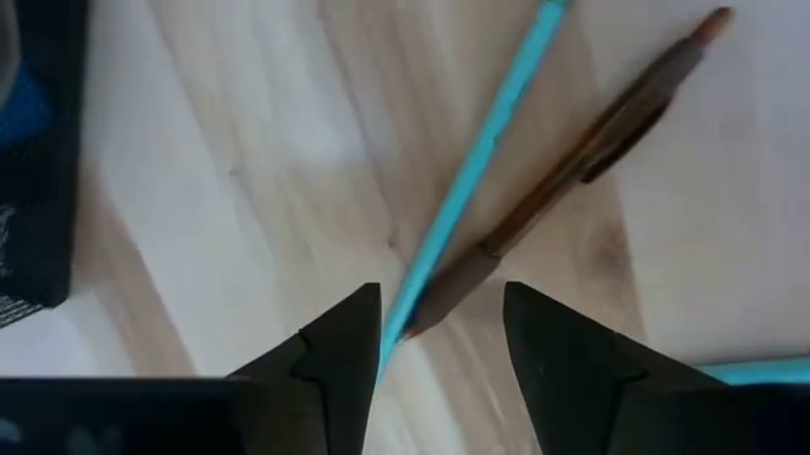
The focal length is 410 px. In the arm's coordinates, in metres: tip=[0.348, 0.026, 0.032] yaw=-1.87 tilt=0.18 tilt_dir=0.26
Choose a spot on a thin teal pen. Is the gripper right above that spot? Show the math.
Thin teal pen: pixel (475, 151)
Going straight down, the gripper lands at: (447, 262)
Error right in the image: about 0.009 m
Error up in the image: about 0.039 m
Image right, in the arm's axes = (cos(yaw), sin(yaw)) = (cos(-1.87), sin(-1.87)) = (-0.295, -0.956)
Image up, in the arm's axes = (-sin(yaw), cos(yaw)) = (0.956, -0.295)
Move = error right * image right + error up * image up = 0.009 * (-0.295, -0.956) + 0.039 * (0.956, -0.295) = (0.035, -0.020) m
New position = tip + move = (0.348, 0.026) + (0.035, -0.020) = (0.383, 0.006) m
Length of the move = sqrt(0.035^2 + (-0.020)^2) = 0.040 m
Lined up (within 0.02 m)? 0.040 >= 0.02, so no
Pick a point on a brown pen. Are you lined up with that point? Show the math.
Brown pen: pixel (576, 159)
Going straight down, the gripper lands at: (447, 262)
Error right in the image: about 0.042 m
Error up in the image: about 0.037 m
Image right, in the arm's axes = (cos(yaw), sin(yaw)) = (cos(-1.87), sin(-1.87)) = (-0.295, -0.956)
Image up, in the arm's axes = (-sin(yaw), cos(yaw)) = (0.956, -0.295)
Move = error right * image right + error up * image up = 0.042 * (-0.295, -0.956) + 0.037 * (0.956, -0.295) = (0.023, -0.051) m
New position = tip + move = (0.348, 0.026) + (0.023, -0.051) = (0.371, -0.025) m
Length of the move = sqrt(0.023^2 + (-0.051)^2) = 0.056 m
Lined up (within 0.02 m)? 0.056 >= 0.02, so no
